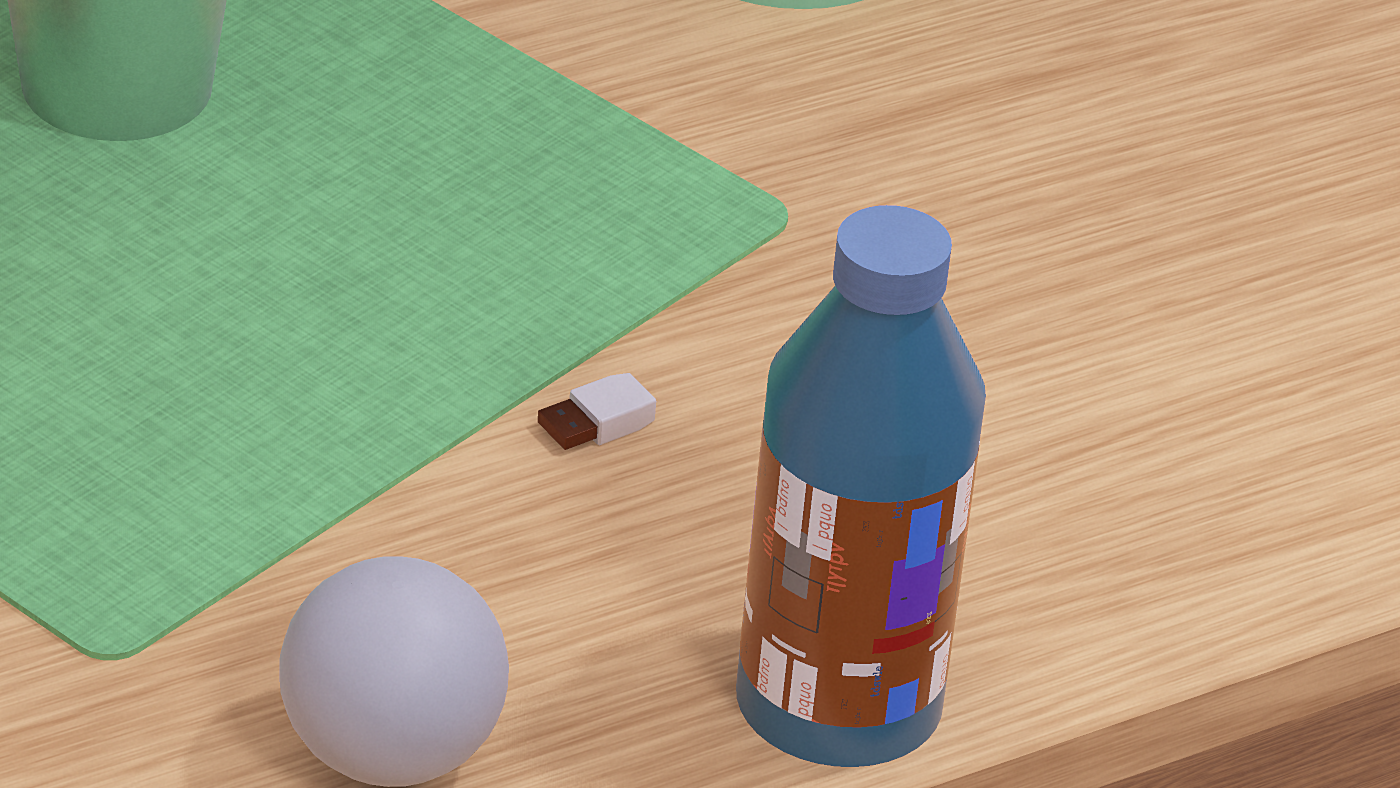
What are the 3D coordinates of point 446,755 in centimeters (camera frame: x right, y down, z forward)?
(-6.8, 9.6, 138.2)

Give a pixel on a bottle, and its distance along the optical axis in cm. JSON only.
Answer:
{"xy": [862, 504], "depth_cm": 136.7}

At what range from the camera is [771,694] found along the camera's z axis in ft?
4.663

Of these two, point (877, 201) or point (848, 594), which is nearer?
point (848, 594)

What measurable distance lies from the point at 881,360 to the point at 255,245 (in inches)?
11.82

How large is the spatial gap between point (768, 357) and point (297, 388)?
0.144 metres

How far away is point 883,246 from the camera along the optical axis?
4.415 ft

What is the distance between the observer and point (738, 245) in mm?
1603

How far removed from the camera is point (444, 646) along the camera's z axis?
1372 mm

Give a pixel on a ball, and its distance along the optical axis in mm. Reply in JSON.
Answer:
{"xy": [394, 671], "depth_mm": 1367}

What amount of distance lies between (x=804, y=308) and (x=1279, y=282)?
5.96 inches

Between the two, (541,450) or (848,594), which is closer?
(848,594)

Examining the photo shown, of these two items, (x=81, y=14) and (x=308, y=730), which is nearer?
(x=308, y=730)

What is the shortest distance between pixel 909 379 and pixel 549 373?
0.717ft

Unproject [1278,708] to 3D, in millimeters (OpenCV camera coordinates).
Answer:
(166, 90, 1486)

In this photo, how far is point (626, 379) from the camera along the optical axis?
1.536 m

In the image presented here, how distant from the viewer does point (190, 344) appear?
60.86 inches

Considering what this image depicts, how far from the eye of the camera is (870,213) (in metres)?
1.356

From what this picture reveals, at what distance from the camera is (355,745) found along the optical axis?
1.375m
